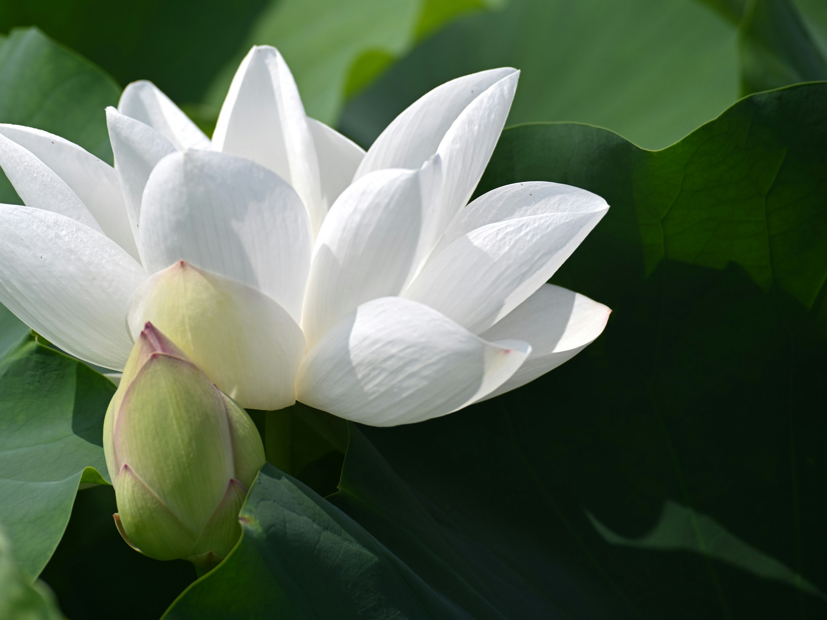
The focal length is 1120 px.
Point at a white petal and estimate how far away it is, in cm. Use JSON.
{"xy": [401, 364], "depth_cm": 33.5}
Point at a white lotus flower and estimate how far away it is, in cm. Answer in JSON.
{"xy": [295, 250], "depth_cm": 34.8}
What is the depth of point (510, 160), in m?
0.458
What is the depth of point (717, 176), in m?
0.427
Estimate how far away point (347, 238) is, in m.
0.347
